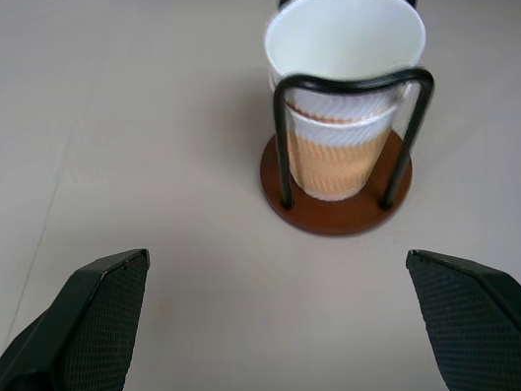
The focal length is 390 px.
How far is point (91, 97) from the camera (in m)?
0.347
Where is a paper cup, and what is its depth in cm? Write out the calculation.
Pixel: (335, 157)
Edges: (289, 154), (380, 153)
Apparent size = √((380 − 289)² + (154 − 153)²) = 91 px
Real size ≈ 5.2 cm
Depth = focal length × real size ÷ apparent size = 390 × 5.2 ÷ 91 = 22.3 cm
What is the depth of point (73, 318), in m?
0.065
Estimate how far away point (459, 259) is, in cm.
8.9
